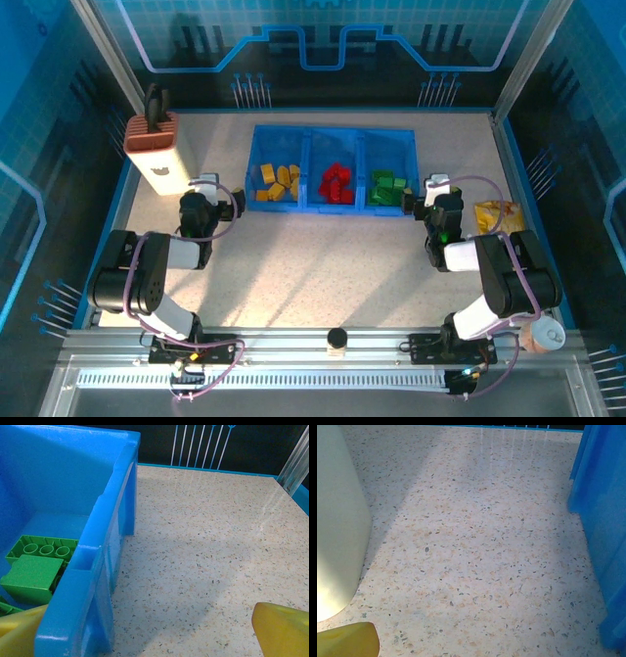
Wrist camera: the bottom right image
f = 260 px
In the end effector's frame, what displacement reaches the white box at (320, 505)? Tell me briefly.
Move the gripper 0.11 metres to the left, 0.02 metres up and 0.07 metres forward.
